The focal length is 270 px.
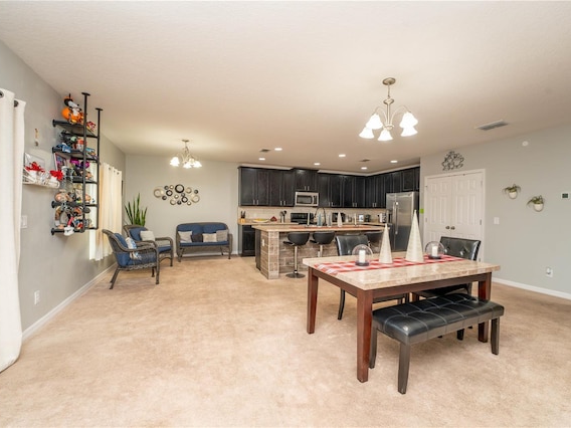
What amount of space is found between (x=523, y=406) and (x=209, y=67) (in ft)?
11.1

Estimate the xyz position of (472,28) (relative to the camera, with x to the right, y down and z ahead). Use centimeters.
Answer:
(129, -127, 180)

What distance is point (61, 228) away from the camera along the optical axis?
2970mm

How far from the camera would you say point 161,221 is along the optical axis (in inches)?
261

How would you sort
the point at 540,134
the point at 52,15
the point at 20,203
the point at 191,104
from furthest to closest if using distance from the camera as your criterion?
the point at 540,134
the point at 191,104
the point at 20,203
the point at 52,15

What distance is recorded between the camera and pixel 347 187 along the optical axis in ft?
26.9

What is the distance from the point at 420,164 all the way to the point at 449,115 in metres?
2.79

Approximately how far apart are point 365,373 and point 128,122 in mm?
4280

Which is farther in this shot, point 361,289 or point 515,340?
point 515,340

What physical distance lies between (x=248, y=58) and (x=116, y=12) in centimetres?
93

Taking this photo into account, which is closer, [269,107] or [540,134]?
[269,107]

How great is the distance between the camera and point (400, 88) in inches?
106

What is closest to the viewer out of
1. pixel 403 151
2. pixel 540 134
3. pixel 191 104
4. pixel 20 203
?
pixel 20 203

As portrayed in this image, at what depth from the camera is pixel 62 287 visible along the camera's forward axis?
10.5ft

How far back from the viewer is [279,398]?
1.70 meters

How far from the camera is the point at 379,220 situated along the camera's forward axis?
25.6 feet

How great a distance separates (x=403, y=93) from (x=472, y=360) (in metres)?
2.56

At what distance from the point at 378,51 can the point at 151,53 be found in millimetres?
1829

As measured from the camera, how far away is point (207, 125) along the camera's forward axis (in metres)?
3.97

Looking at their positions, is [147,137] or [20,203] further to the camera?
[147,137]

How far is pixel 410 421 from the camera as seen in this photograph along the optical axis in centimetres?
151

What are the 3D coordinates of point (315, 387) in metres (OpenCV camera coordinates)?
(0.20, 1.18, 1.81)

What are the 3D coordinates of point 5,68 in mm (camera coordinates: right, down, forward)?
(-2237, -1164, 2178)
